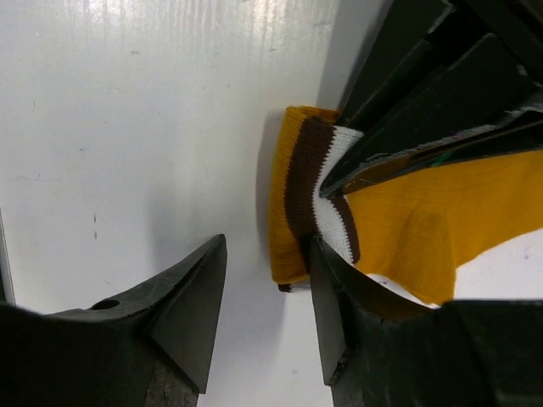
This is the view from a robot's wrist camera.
The spot at (361, 103) and the spot at (509, 209): how much farther off is the second one? Tell me briefly.
7 cm more distance.
The spot at (336, 175) and the spot at (284, 389): how much farther off is the second one? Tell me briefly.
7 cm more distance.
Range to the spot at (11, 167)? Tell me briefly.
Close to 12 cm.
Please tell me the depth of the spot at (246, 48) as seen from the camera. Tell me briefly.
I'd say 13 cm.
Measure the spot at (336, 175) to the spot at (246, 48), straight line. Tell me briefly.
Just about 6 cm.
What distance separates the spot at (277, 168) from the camera? Tell me briefly.
Close to 14 cm.
How much distance lies between the spot at (509, 209) and the spot at (277, 168), point to point? Tell me briefly.
Close to 14 cm.
distance the spot at (11, 167) and the spot at (284, 389)
Tell me briefly.
About 18 cm apart.
